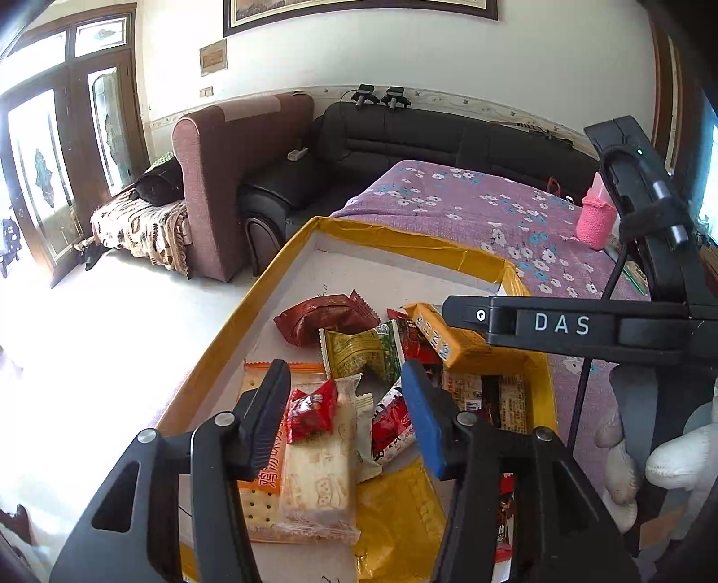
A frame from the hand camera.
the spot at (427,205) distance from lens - 44.6 centimeters
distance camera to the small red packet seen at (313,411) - 13.0 centimeters
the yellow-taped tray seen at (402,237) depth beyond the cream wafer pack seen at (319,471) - 16.7 centimeters
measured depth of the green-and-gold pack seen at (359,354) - 17.2 centimeters
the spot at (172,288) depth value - 141.8 centimeters
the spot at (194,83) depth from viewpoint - 162.9 centimeters
